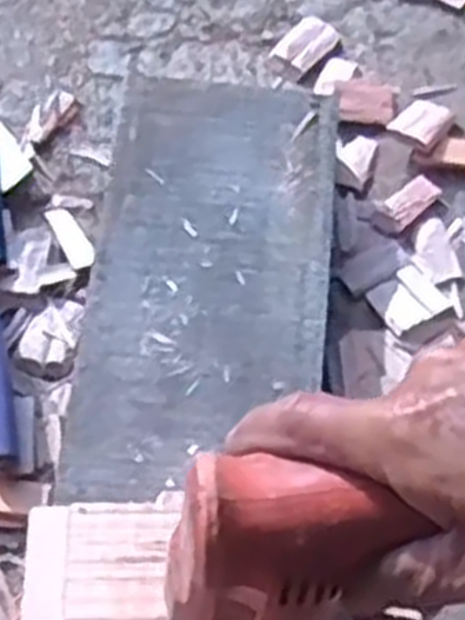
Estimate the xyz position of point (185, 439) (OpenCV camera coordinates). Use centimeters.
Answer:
(-2.8, 7.7, 65.7)

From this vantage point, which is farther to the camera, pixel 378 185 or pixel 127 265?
pixel 378 185

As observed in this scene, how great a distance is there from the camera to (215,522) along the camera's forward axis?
1.165 feet

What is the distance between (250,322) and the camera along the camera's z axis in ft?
2.266

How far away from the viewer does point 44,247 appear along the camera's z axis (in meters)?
0.773

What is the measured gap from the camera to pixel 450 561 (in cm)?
34.6

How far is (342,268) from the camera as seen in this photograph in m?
0.775

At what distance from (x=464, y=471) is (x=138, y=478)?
34.5 cm

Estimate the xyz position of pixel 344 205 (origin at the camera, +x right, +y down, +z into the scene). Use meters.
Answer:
(0.080, -0.075, 0.796)

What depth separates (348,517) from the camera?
35.8 centimetres

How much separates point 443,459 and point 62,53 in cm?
61.2

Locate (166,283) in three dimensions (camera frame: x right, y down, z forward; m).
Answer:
(-0.041, -0.016, 0.703)

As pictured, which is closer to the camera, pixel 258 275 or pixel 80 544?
pixel 80 544

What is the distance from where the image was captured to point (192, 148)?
747 millimetres

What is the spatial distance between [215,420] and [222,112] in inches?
8.72

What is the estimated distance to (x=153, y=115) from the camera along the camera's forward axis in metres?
0.757

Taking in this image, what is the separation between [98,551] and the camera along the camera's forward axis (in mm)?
569

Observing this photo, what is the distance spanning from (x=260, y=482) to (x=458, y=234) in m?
0.459

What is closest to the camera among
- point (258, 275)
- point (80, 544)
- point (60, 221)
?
point (80, 544)

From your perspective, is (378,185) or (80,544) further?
(378,185)

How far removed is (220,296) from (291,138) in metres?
0.125

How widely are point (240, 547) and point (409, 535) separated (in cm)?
5.5

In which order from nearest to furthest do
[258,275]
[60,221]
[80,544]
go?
[80,544]
[258,275]
[60,221]
